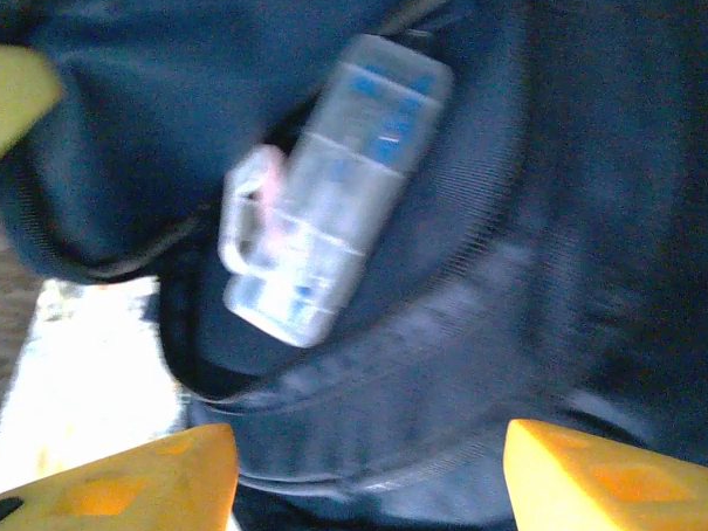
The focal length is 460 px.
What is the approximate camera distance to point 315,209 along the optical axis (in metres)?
0.191

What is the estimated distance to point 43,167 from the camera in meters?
0.189

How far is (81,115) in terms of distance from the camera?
0.620ft

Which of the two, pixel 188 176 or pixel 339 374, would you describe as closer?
pixel 339 374

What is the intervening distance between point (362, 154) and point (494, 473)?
0.125 m

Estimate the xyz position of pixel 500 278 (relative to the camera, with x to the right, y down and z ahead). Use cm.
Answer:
(4.7, 0.4, 14.5)

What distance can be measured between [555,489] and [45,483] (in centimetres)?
7.8

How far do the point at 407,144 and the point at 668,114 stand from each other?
0.280ft

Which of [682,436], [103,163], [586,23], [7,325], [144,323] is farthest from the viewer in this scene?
[7,325]

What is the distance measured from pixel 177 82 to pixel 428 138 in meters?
0.108

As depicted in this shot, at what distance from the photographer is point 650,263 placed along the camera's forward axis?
13.3 centimetres

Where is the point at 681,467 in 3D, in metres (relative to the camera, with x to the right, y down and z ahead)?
(0.051, 0.031, 0.068)

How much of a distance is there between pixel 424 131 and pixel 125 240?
159 millimetres

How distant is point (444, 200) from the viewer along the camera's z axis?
0.544 feet

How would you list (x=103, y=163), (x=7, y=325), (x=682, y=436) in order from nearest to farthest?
(x=682, y=436)
(x=103, y=163)
(x=7, y=325)

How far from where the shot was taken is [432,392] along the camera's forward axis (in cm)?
15.7

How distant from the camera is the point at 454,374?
0.502ft

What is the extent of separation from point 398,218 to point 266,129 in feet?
0.278

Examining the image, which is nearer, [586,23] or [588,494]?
[588,494]

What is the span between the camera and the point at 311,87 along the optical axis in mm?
206

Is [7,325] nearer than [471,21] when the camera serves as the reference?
No

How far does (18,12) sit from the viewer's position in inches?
6.49

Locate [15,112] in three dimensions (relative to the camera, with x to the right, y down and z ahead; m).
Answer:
(-0.108, -0.049, 0.147)
